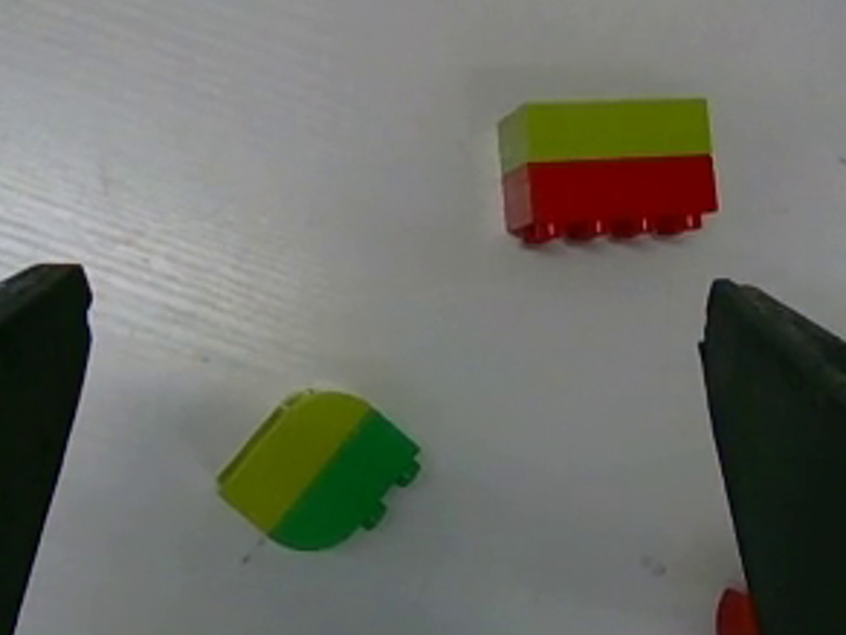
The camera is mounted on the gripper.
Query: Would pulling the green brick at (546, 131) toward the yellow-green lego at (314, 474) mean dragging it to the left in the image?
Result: Yes.
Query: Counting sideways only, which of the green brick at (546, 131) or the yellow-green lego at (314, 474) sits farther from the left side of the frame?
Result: The green brick.
